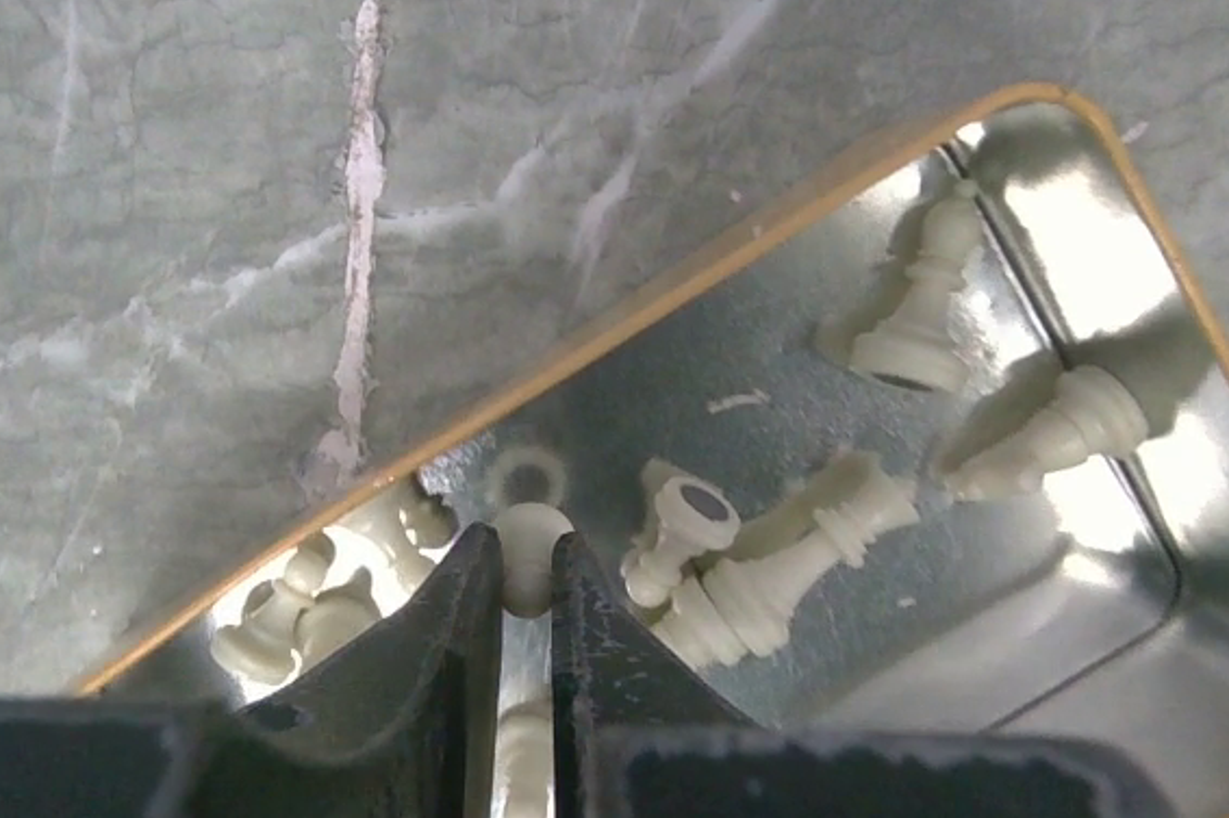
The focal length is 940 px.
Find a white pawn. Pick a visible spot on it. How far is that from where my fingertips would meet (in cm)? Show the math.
Where the fingertips would meet: at (532, 548), depth ≈ 14.9 cm
White pawn: at (1088, 426), depth ≈ 16.2 cm
Ahead = object depth - fingertip depth = 16.2 - 14.9 = 1.3 cm
Right of the fingertips ≈ 9.6 cm
Down from the fingertips ≈ -1.9 cm
Distance = √(ahead² + right² + down²) = √(1.3² + 9.6² + (-1.9)²) = 9.9 cm
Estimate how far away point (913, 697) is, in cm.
18.8
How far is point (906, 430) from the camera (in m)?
0.17
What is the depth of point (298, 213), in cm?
16.7
